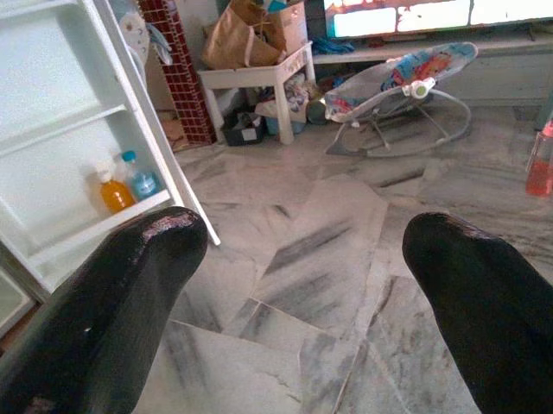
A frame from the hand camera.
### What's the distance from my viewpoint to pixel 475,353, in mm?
74 mm.

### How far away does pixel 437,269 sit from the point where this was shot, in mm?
86 mm.

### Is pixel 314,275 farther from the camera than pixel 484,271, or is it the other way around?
Pixel 314,275.

